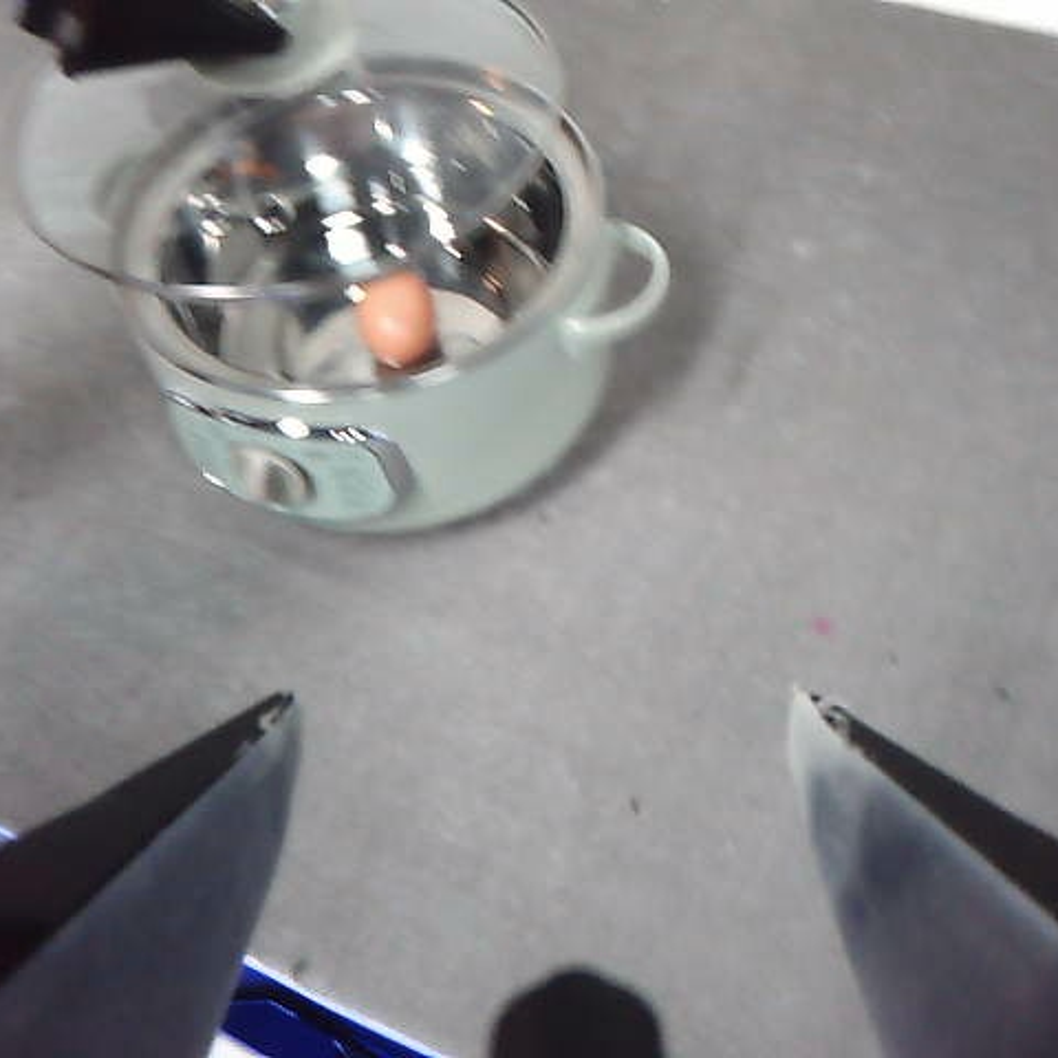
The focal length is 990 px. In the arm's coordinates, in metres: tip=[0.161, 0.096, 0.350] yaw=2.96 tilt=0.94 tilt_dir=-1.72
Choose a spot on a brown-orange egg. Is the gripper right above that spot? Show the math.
Brown-orange egg: at (400, 318)
Where the gripper would land: (584, 1023)
Error right in the image ≈ -0.093 m
Error up in the image ≈ 0.316 m
Image right, in the arm's axes = (cos(yaw), sin(yaw)) = (cos(2.96), sin(2.96)) = (-0.984, 0.181)
Image up, in the arm's axes = (-sin(yaw), cos(yaw)) = (-0.181, -0.984)
Move = error right × image right + error up × image up = -0.093 × (-0.984, 0.181) + 0.316 × (-0.181, -0.984) = (0.034, -0.328) m
New position = tip + move = (0.161, 0.096) + (0.034, -0.328) = (0.195, -0.232) m
Distance to move = √(0.034² + (-0.328)²) = 0.330 m
Lined up (within 0.02 m)? 0.330 ≥ 0.02, so no
